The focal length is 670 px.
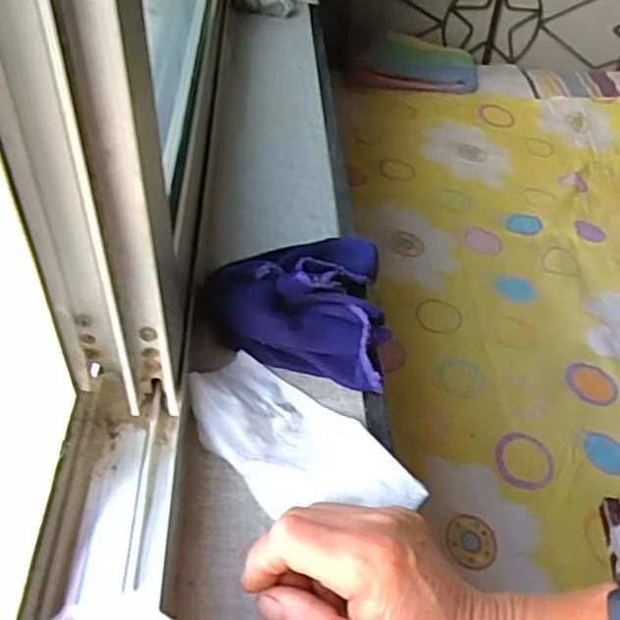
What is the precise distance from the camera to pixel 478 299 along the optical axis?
3.412ft

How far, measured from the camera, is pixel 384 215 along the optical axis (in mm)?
1156

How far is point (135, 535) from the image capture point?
32.2 centimetres

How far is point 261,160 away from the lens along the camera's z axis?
0.607 m

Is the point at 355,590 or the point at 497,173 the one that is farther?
the point at 497,173

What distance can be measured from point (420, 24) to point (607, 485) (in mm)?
1249

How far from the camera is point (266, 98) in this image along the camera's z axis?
0.695m

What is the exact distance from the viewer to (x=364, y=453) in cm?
37.4

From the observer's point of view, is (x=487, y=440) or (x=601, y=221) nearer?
(x=487, y=440)

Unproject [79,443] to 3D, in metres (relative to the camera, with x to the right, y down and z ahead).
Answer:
(-0.120, 0.070, 0.346)

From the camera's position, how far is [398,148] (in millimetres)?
1340

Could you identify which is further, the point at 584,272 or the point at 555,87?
the point at 555,87

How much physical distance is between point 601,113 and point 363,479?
56.80 inches

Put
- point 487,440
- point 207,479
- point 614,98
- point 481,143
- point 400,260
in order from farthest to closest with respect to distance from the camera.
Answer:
1. point 614,98
2. point 481,143
3. point 400,260
4. point 487,440
5. point 207,479

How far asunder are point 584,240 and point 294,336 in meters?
0.915

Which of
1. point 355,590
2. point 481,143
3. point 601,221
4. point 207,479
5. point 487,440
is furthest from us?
point 481,143

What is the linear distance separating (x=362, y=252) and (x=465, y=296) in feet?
1.905

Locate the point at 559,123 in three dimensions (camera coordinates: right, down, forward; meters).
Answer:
(0.559, -0.418, 1.489)

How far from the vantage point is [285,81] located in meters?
0.735

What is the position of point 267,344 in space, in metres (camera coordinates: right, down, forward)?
(-0.027, 0.022, 0.423)

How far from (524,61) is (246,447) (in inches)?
63.59

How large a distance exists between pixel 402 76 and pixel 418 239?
590 millimetres

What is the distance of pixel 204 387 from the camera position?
38.4 centimetres
